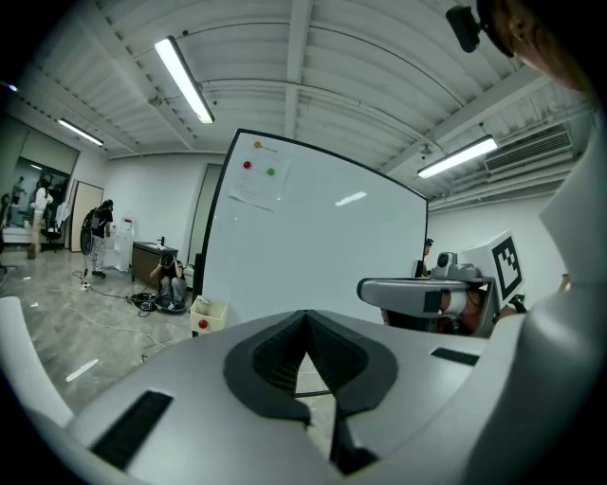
[request] Please compare the spot at (421, 210) and the spot at (327, 145) and say which is nearer to the camera.
[reply] the spot at (421, 210)
[request] What's the z-distance of the spot at (227, 133) from the camera?
[reply] 1.97 meters
[request] How do the spot at (179, 279) and the spot at (211, 228) compare, which is closer to the camera?
[reply] the spot at (211, 228)
[request] Is the spot at (301, 128) less than 4 meters away from where the picture was taken? Answer yes or no.
[reply] yes
[request] From the camera, how far is the spot at (412, 161)?
[reply] 1.84 meters
